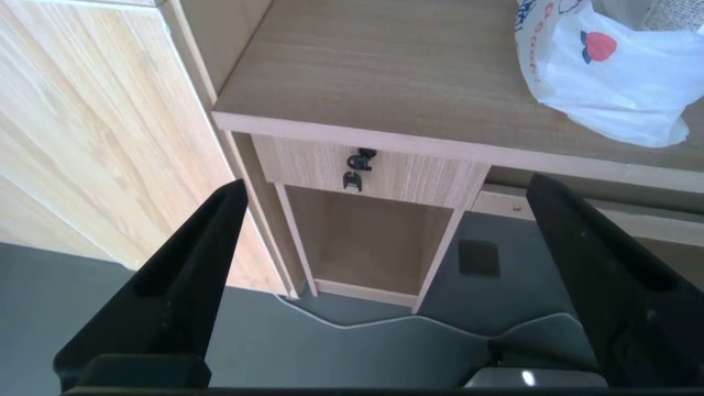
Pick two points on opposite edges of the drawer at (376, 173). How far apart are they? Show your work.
Physical size ≈ 25.9 cm
Opposite edges: (259, 158), (472, 186)
Size in pixels = √((472 − 259)² + (186 − 158)²) = 215 px
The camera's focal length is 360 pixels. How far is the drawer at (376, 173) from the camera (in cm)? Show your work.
Depth = focal length × physical size / size in pixels = 360 × 25.9 / 215 = 43.4 cm
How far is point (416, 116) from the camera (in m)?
0.37
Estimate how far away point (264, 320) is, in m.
0.90
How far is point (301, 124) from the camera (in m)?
0.36
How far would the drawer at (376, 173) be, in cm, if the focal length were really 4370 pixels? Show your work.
Depth = focal length × physical size / size in pixels = 4370 × 25.9 / 215 = 526.4 cm
